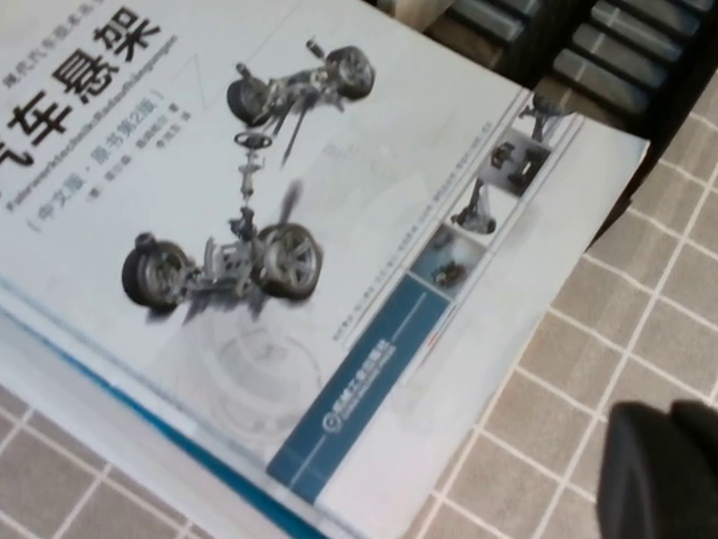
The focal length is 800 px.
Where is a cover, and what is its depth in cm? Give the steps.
Location: (283, 218)
Opposite edges: (108, 388), (355, 1)
Size in the image = √((355 − 108)² + (388 − 1)²) = 459 px
Physical size ≈ 19.7 cm
Distance = focal length × physical size / size in the image = 800 × 19.7 / 459 = 34.3 cm
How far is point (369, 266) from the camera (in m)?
0.318
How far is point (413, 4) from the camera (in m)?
0.436
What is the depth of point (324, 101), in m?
0.343
